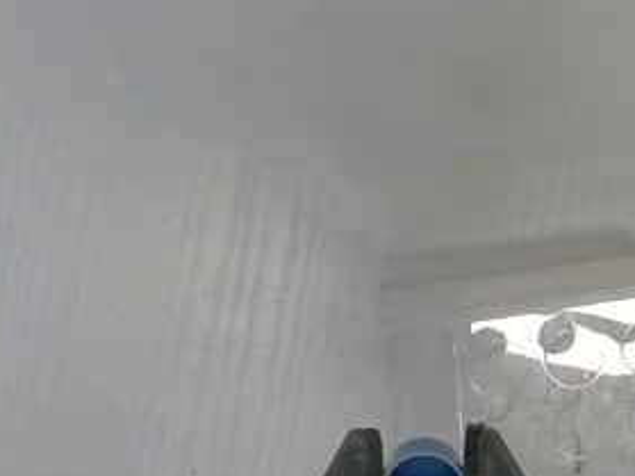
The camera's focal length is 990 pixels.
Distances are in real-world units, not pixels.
Distance from the spot at pixel (x=14, y=33) to the spot at pixel (x=89, y=23)?
It comes to 0.8 in.

Distance from the spot at pixel (x=278, y=256) to the spot at pixel (x=274, y=203)?
It comes to 0.6 in.

Distance from the spot at pixel (x=410, y=226) to the spot at pixel (x=372, y=436)?
It comes to 5.0 in.

From where this photo was taken, how far away is the spot at pixel (x=89, y=23)?
I'd say 10.6 in.

